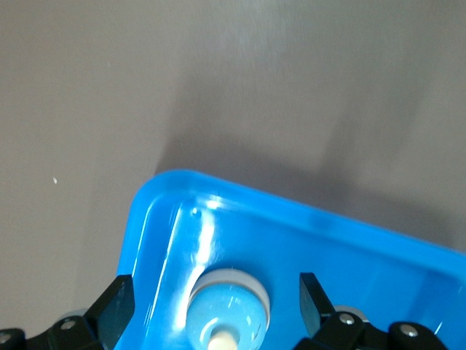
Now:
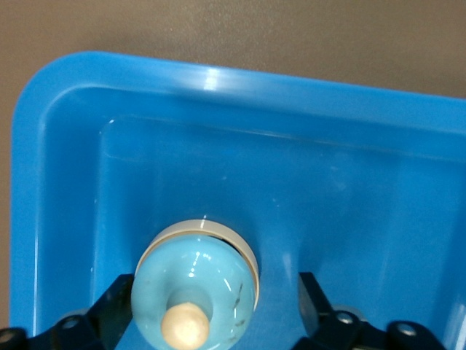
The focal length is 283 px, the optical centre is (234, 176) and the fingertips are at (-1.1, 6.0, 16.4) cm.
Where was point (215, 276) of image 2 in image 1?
[242, 314]
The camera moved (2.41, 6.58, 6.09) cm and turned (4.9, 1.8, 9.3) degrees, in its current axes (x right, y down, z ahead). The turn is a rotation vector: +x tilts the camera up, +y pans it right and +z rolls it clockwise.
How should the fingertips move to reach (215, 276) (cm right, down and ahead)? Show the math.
In image 1: (242, 314)
Lens distortion: small
Corrected for the turn = (242, 314) rotated by (-4.9, -1.8, -9.3) degrees = (259, 342)
Disparity in y = 342 − 276 = 66 px
Pixels from centre = 342 − 176 = 166 px
Depth = (focal length × move down − pixels from centre × move ahead) / disparity = (283 × 6.58 − 166 × 6.09) / 66 = (1862.14 − 1010.94) / 66 = 851.2 / 66 = 12.9 cm
Right of the camera = (x − centre x) × depth / focal length = (215 − 234) × 12.9 / 283 = -0.9 cm
Down from the camera = (y − centre y) × depth / focal length = (276 − 176) × 12.9 / 283 = 4.6 cm
From the fingertips = (right, down, depth) − fingertips = (-0.9, 4.6, 12.9) − (-1.1, 6.0, 16.4) = (0.2, -1.4, -3.5) cm
Between the fingers? maybe
